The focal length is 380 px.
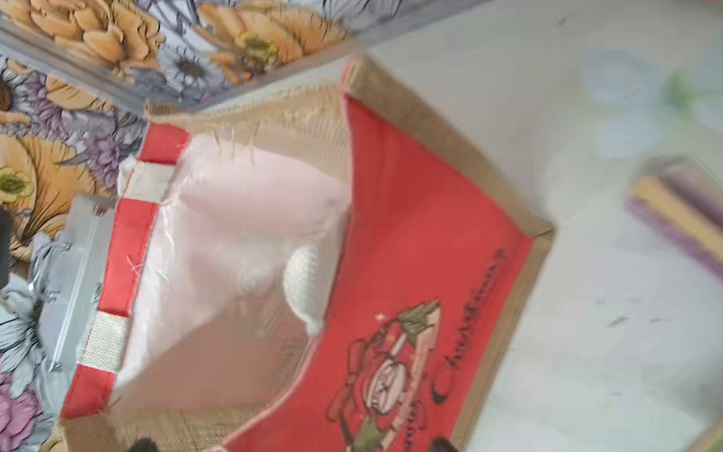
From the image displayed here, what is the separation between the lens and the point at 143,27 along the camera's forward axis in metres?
0.524

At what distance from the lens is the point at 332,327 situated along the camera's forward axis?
0.524 ft

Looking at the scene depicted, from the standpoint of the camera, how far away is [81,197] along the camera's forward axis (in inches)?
22.35

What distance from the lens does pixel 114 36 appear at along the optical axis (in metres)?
0.548

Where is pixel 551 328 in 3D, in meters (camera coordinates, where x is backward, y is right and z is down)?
(-0.299, 0.132, 0.069)

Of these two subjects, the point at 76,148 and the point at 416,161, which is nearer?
the point at 416,161

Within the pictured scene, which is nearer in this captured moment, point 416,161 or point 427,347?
point 416,161

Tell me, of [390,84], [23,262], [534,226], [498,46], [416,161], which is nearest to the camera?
[390,84]

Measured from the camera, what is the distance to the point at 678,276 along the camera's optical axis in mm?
271

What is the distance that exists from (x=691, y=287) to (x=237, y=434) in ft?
0.908

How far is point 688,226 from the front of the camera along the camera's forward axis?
25.4 centimetres

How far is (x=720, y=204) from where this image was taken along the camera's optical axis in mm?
268

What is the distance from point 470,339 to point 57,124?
2.464 ft

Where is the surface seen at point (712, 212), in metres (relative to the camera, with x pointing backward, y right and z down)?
(-0.268, 0.203, -0.007)

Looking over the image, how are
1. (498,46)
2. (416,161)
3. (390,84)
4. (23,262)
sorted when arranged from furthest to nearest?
1. (23,262)
2. (498,46)
3. (416,161)
4. (390,84)

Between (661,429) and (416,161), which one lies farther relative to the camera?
(661,429)

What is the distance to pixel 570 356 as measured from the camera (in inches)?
11.39

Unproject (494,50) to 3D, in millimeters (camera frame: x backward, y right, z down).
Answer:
(-373, 115, -147)

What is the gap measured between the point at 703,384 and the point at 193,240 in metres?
0.340

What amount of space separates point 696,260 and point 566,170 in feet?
0.296

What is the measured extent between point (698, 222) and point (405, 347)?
0.178 metres

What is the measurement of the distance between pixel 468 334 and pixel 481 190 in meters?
0.102

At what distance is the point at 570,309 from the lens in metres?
0.296
